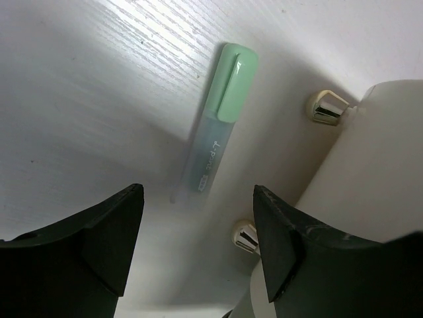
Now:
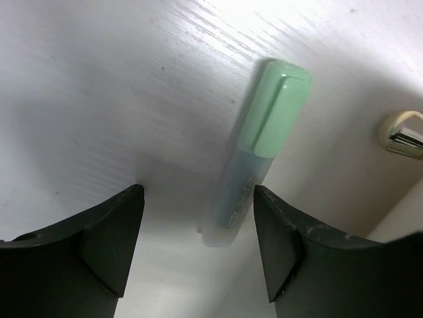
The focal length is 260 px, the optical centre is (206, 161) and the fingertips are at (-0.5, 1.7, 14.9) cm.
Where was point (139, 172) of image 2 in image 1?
[118, 140]
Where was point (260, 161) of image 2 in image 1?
[223, 126]
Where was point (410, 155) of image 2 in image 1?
[329, 123]
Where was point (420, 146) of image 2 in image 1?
[334, 116]
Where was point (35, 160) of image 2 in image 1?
[11, 126]
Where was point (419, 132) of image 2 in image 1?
[334, 104]
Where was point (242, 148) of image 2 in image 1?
[208, 115]
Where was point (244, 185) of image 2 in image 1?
[211, 149]
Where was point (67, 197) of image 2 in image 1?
[42, 166]
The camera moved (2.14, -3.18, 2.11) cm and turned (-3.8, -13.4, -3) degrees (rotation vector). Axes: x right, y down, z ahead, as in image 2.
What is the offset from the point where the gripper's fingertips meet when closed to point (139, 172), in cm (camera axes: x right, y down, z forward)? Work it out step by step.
In image 1: (118, 140)
Lens distortion: small
Without the rotation = (118, 140) rotated by (3.8, 13.4, 3) degrees = (183, 121)
Disparity in y = 121 - 172 = -51 px
Pixels from centre = 121 - 161 = -40 px
Depth = (focal length * move down - pixels from centre * move ahead) / disparity = (260 * (-3.18) - (-40) * 2.11) / (-51) = (-826.8 - (-84.4)) / (-51) = -742.4 / (-51) = 14.6 cm
Right of the camera = (x - centre x) * depth / focal length = (139 - 206) * 14.6 / 260 = -3.8 cm
Down from the camera = (y - centre y) * depth / focal length = (172 - 161) * 14.6 / 260 = 0.6 cm
From the fingertips = (right, down, depth) - fingertips = (-3.8, 0.6, 14.6) - (-0.5, 1.7, 14.9) = (-3.3, -1.1, -0.3) cm
Would closing now pinch that exact spot? maybe
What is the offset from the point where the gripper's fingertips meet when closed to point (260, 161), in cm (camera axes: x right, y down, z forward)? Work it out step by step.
In image 1: (223, 126)
Lens distortion: small
Without the rotation = (223, 126) rotated by (3.8, 13.4, 3) degrees = (289, 109)
Disparity in y = 109 - 161 = -52 px
Pixels from centre = 109 - 161 = -52 px
Depth = (focal length * move down - pixels from centre * move ahead) / disparity = (260 * (-3.18) - (-52) * 2.11) / (-52) = (-826.8 - (-109.72)) / (-52) = -717.08 / (-52) = 13.8 cm
Right of the camera = (x - centre x) * depth / focal length = (260 - 206) * 13.8 / 260 = 2.9 cm
Down from the camera = (y - centre y) * depth / focal length = (161 - 161) * 13.8 / 260 = 0.0 cm
From the fingertips = (right, down, depth) - fingertips = (2.9, 0.0, 13.8) - (-0.5, 1.7, 14.9) = (3.4, -1.7, -1.1) cm
Would closing now pinch that exact spot? no
